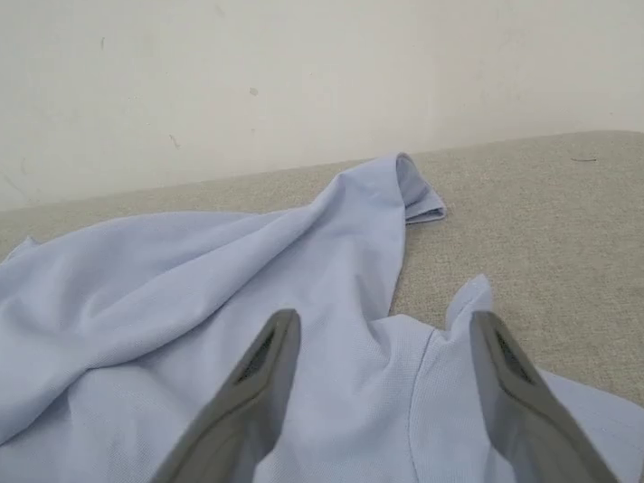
Between the surface at <450, 462> and the surface at <253, 250>, the greater distance from the camera belongs to the surface at <253, 250>.
In camera coordinates, the surface at <562, 190> has a depth of 13.5 inches.
The surface at <594, 60> sits 19.2 inches from the camera.
The depth at the surface at <518, 317> is 9.7 inches.
The camera is separated from the surface at <370, 279> by 11.1 inches.
